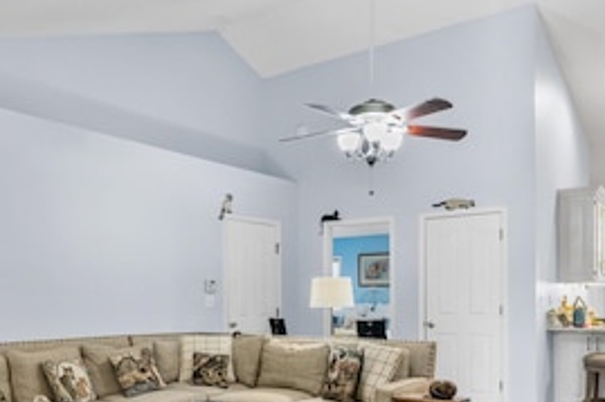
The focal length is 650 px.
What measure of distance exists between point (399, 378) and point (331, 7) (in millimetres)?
4287

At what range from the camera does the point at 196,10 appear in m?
6.01

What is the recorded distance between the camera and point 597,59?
7.88m

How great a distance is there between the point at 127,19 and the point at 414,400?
12.6 ft

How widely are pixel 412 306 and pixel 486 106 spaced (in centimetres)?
223

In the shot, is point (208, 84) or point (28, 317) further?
point (208, 84)

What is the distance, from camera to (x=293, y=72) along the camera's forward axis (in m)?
8.50

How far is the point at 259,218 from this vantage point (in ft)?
25.3

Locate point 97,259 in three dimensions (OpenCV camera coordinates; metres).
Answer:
(-1.83, 0.52, 5.56)

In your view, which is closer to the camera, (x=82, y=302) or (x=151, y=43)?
(x=82, y=302)

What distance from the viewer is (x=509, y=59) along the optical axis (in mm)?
7201

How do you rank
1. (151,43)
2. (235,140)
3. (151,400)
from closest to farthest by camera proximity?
(151,400) < (151,43) < (235,140)

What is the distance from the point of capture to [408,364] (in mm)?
4855

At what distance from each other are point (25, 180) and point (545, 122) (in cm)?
523

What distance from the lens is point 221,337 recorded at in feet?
18.5

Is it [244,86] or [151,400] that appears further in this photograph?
[244,86]

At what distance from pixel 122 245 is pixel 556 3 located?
4.82 meters

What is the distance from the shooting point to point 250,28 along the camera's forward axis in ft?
25.8

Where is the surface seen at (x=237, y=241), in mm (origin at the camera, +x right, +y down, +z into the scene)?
(-758, 475, 7286)

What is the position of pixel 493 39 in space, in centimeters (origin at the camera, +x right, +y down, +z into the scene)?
(187, -157, 730)

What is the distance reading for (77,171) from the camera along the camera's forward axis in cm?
547

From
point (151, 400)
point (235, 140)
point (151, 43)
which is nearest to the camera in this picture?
point (151, 400)

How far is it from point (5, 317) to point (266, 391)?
215 centimetres
